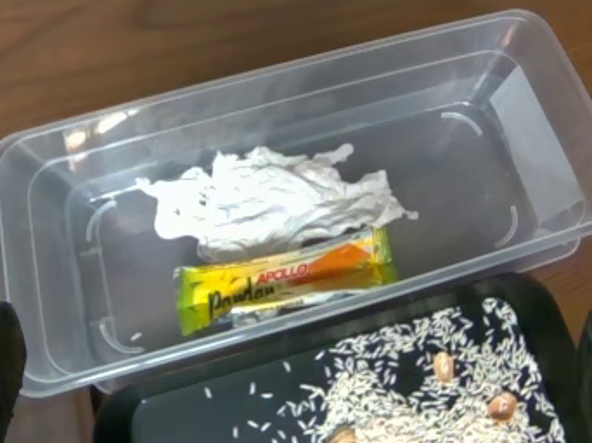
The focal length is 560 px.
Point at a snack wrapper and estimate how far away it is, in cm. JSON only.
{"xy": [303, 276], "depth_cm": 34.4}
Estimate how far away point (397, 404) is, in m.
0.335
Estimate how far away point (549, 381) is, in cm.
8.7
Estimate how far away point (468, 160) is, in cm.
39.4
